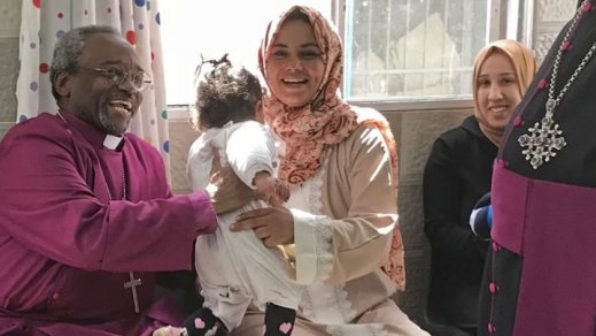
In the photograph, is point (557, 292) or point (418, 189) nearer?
point (557, 292)

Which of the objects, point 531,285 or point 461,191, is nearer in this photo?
point 531,285

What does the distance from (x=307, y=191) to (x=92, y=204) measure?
0.74 metres

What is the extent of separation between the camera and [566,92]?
4.28ft

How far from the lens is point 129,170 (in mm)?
2247

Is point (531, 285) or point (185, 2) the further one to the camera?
point (185, 2)

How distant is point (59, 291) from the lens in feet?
6.60

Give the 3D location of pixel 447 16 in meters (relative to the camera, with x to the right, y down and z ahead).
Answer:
(0.60, -0.61, 3.28)

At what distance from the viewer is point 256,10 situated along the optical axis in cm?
296

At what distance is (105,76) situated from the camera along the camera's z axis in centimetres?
214

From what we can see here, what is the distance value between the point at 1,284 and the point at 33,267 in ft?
0.34

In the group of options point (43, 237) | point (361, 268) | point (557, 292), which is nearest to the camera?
point (557, 292)

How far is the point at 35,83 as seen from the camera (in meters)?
2.37

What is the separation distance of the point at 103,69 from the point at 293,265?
0.72 m

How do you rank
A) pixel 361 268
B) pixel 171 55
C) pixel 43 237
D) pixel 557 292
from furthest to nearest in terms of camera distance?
pixel 171 55
pixel 361 268
pixel 43 237
pixel 557 292

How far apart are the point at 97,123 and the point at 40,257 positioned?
0.39 metres

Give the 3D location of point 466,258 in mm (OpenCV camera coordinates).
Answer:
(583, 312, 2820)

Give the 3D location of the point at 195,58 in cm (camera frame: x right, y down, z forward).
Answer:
(-36, -39, 287)

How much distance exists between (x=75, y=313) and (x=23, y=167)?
0.39 m

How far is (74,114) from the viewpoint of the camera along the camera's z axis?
7.12 feet

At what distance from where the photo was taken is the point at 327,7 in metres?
3.01

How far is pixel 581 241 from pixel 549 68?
31cm

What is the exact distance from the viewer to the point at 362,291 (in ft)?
8.24
